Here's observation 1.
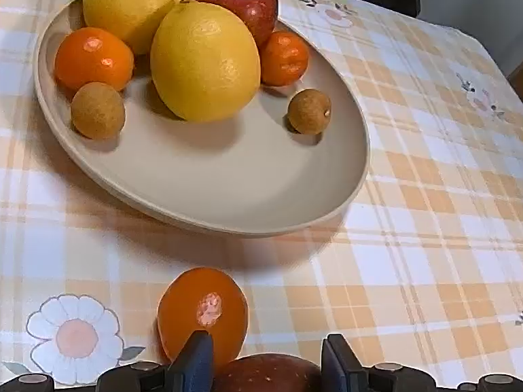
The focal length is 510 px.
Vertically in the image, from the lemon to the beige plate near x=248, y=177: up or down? Down
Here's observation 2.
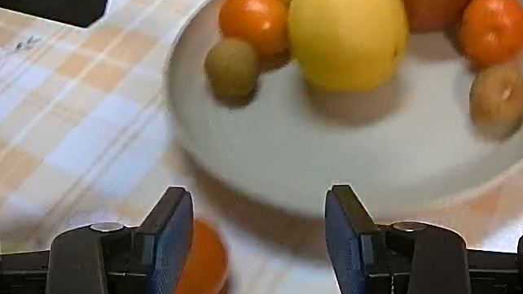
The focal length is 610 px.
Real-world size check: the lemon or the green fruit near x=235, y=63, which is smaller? The green fruit
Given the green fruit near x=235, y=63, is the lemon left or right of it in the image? Right
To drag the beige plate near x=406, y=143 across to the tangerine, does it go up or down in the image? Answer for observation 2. Up
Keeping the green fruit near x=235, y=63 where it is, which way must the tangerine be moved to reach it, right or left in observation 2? Left
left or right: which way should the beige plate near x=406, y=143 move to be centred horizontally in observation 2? Left
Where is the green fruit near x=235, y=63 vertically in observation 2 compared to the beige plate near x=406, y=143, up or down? Up
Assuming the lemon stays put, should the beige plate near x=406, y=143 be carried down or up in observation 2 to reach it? Up
